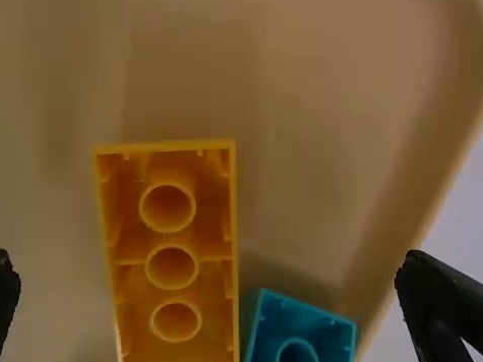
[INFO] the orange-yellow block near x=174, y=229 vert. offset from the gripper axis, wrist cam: 10 mm up.
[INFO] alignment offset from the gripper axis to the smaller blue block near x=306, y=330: 30 mm right, 33 mm down.
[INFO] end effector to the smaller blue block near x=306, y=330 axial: 9 mm.
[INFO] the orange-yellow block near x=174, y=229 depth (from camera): 94 mm.
